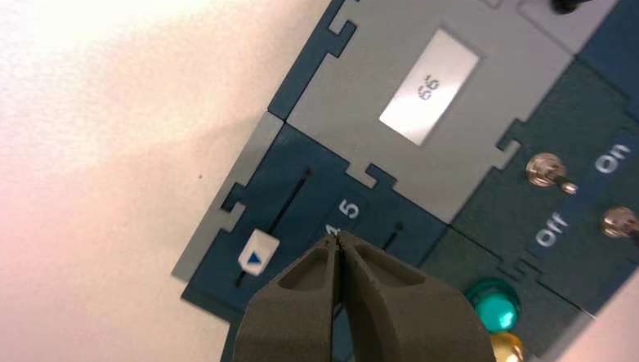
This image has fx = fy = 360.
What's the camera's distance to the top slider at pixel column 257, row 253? 168 millimeters or so.
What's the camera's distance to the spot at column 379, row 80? 167 millimeters or so.
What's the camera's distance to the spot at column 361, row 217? 181 millimeters or so.
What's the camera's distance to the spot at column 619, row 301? 306 millimeters or so.
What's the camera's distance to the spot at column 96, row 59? 236 millimeters or so.
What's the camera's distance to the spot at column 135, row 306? 281 millimeters or so.
